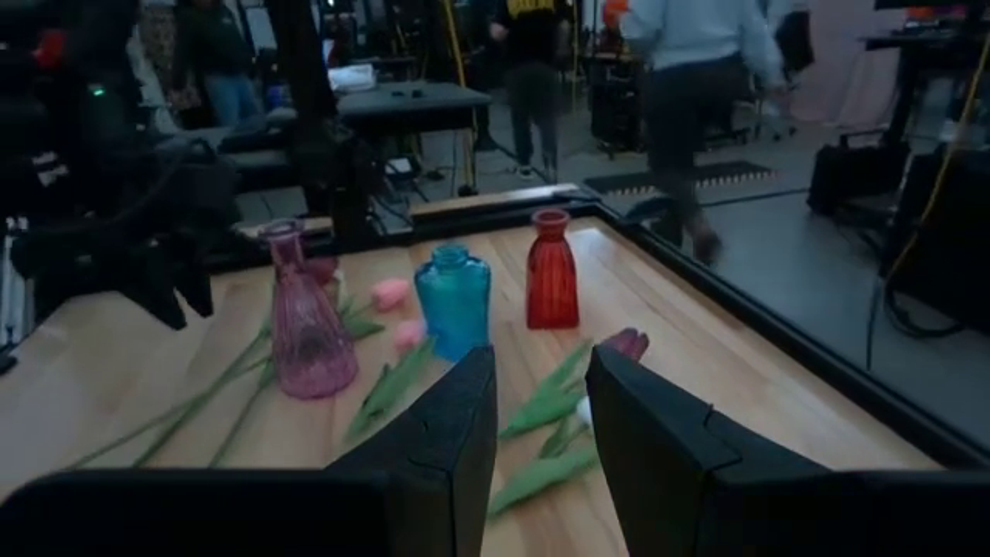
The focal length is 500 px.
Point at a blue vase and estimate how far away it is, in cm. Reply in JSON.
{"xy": [455, 273], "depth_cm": 43.1}
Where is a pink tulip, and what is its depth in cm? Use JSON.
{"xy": [390, 293], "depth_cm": 55.9}
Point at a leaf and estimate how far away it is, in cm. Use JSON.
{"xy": [548, 472], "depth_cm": 32.3}
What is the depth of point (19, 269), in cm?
33.3
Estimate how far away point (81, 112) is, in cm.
36.9
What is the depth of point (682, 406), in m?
0.07
